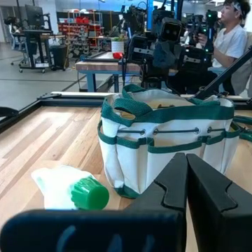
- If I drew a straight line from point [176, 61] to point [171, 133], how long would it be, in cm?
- Around 26.0 centimetres
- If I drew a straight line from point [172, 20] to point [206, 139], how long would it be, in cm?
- Around 36.3 centimetres
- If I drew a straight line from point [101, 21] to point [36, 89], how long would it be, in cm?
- Around 167.4 centimetres
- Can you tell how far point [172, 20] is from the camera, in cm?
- Around 54.3 centimetres
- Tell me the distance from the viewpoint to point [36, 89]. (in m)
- Around 4.061 metres
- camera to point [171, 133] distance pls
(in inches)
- Around 12.2 inches
